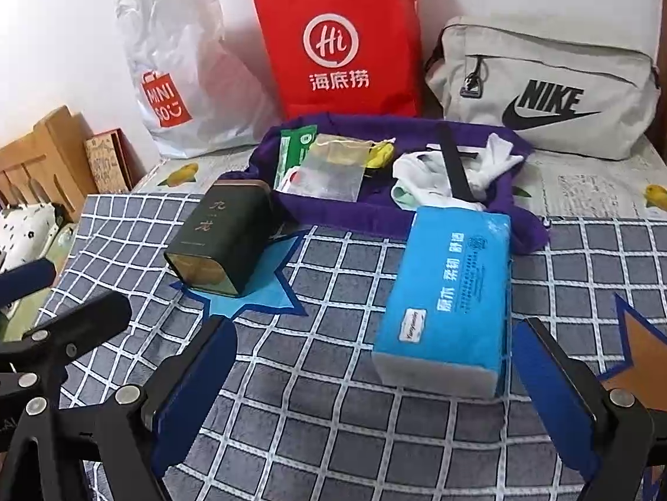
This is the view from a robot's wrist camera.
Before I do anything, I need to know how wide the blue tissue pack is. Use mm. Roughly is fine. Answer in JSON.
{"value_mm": 87}
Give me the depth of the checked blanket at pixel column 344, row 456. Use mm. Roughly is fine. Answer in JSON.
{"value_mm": 225}
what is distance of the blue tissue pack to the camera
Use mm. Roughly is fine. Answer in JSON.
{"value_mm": 254}
